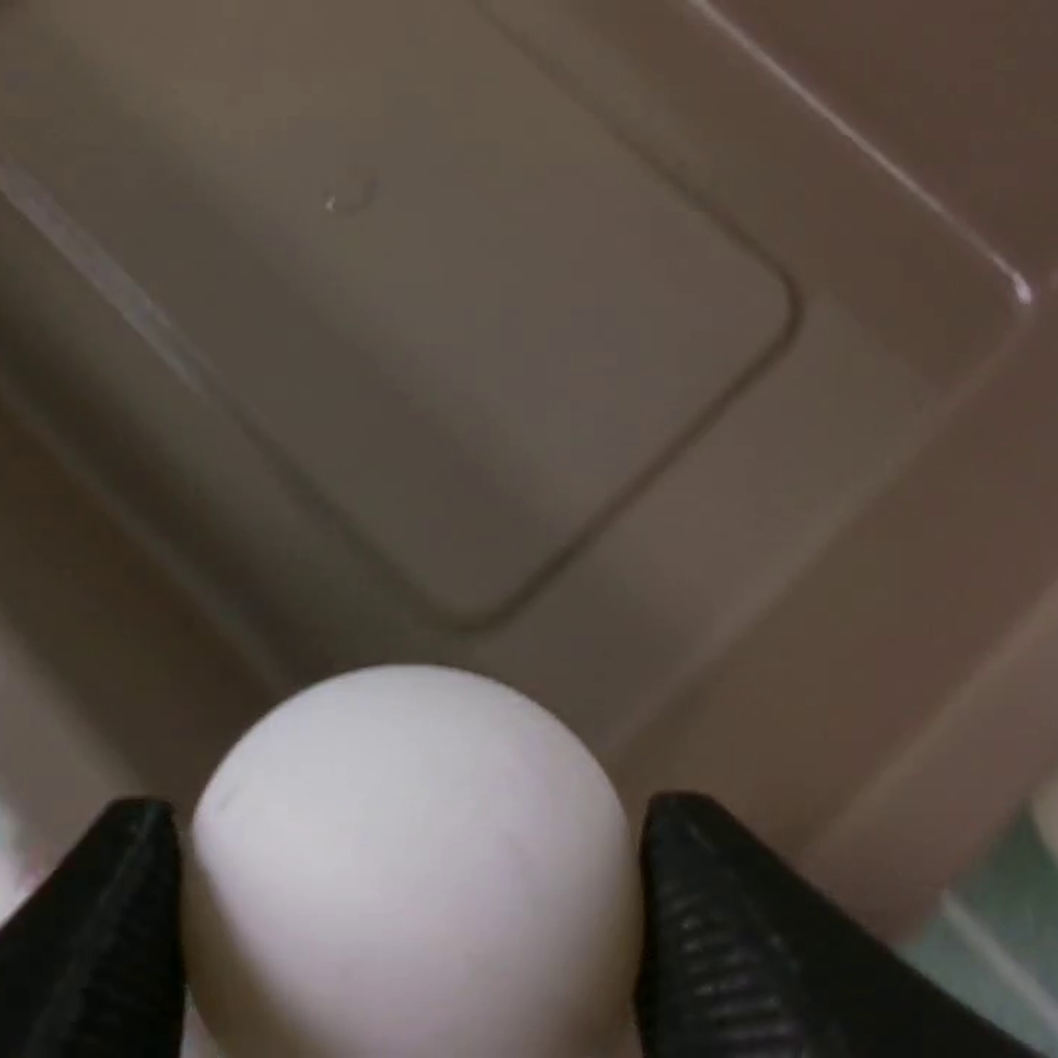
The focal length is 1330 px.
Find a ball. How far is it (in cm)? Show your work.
Pixel: (410, 854)
Edge pixels: (187, 861), (634, 861)
Size in the image = 634 − 187 = 447 px
Actual size ≈ 3.7 cm
Distance = focal length × actual size / size in the image = 1330 × 3.7 / 447 = 11.0 cm
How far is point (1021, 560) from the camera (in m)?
0.197
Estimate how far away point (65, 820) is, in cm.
16.7
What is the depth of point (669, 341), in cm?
29.2
